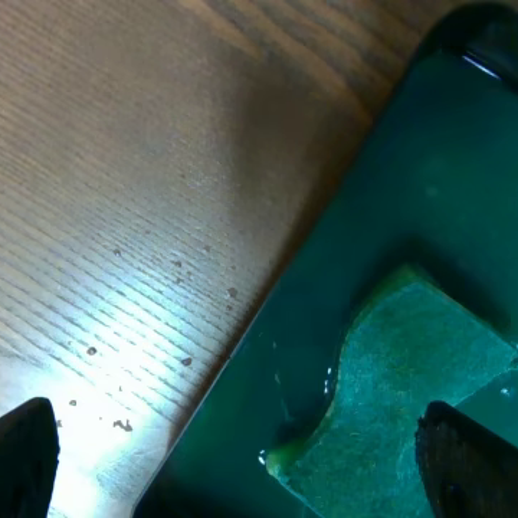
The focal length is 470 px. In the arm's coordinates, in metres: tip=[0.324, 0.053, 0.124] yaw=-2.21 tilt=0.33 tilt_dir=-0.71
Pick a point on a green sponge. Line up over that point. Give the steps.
Green sponge: at (422, 354)
Spot straight below the gripper: (230, 295)
Gap right in the image ≈ 0.084 m
Gap up in the image ≈ -0.020 m
Image right, in the arm's axes = (cos(yaw), sin(yaw)) = (cos(-2.21), sin(-2.21)) = (-0.597, -0.803)
Image up, in the arm's axes = (-sin(yaw), cos(yaw)) = (0.803, -0.597)
Move = gap right × image right + gap up × image up = 0.084 × (-0.597, -0.803) + (-0.020) × (0.803, -0.597) = (-0.066, -0.056) m
Target = tip + move = (0.324, 0.053) + (-0.066, -0.056) = (0.258, -0.003) m
Distance to move = √((-0.066)² + (-0.056)²) = 0.087 m
Lined up before moving (within 0.02 m)? 0.087 ≥ 0.02, so no
